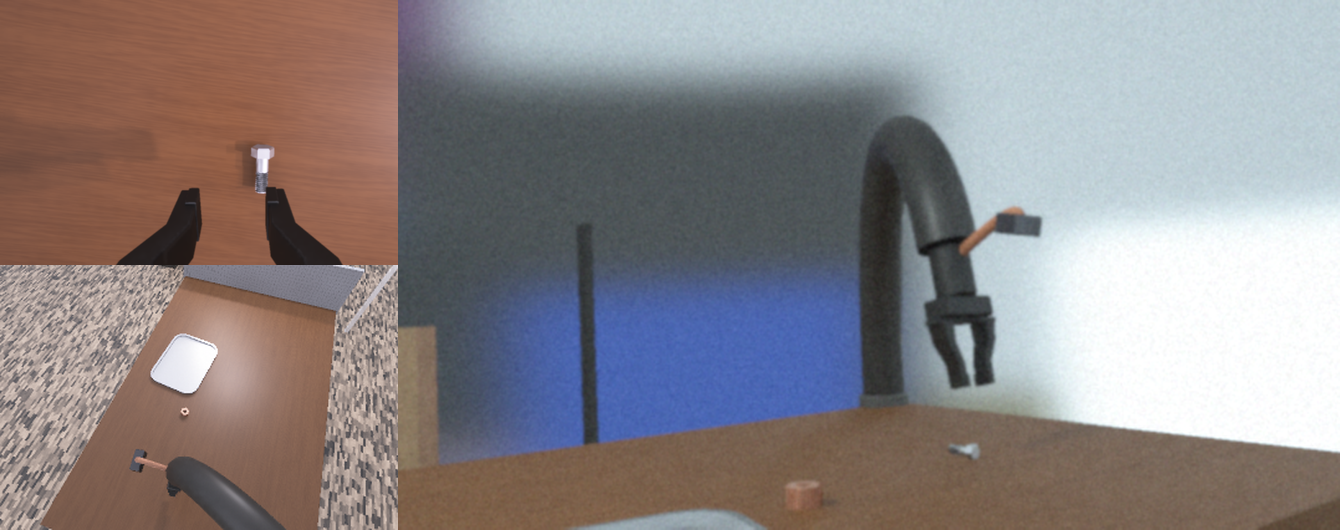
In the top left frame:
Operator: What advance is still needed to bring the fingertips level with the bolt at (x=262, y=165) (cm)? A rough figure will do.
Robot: 7 cm more.
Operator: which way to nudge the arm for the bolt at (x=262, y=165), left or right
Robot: That's right.
